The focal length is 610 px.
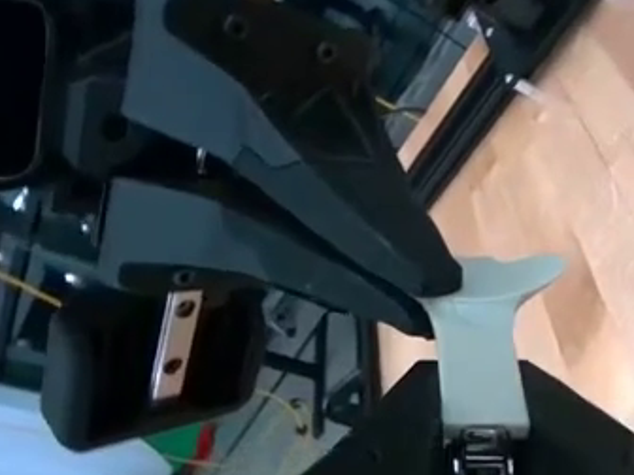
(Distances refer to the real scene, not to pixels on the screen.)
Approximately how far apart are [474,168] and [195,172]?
1.715 ft

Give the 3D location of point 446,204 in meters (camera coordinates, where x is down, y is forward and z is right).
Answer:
(-0.036, 0.666, 0.144)

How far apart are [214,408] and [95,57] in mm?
104

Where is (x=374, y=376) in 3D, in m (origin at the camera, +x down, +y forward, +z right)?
(0.151, 0.656, 0.063)

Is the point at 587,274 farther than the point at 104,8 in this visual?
Yes

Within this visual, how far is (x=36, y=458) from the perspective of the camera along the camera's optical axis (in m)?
4.587

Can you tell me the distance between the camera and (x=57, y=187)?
0.537ft

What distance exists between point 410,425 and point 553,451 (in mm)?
18

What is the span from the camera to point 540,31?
21.92 inches

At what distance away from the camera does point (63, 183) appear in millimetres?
163

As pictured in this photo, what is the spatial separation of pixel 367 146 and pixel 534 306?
367mm

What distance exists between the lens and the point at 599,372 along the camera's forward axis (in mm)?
366

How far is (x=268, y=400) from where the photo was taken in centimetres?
384.6

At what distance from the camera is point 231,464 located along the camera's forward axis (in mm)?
4255

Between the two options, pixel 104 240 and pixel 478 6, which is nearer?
pixel 104 240

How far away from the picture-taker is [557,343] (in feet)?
1.354

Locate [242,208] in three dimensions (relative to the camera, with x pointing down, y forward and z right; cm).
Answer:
(-0.6, 14.0, -1.6)

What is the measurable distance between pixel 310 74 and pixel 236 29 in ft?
0.060

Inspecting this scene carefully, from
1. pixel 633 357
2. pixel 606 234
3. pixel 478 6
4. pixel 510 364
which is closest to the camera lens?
pixel 510 364

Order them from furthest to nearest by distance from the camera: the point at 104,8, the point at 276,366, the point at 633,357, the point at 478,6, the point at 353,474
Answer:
the point at 276,366, the point at 478,6, the point at 633,357, the point at 104,8, the point at 353,474

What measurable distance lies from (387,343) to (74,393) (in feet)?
1.743

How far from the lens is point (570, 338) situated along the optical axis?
0.402m
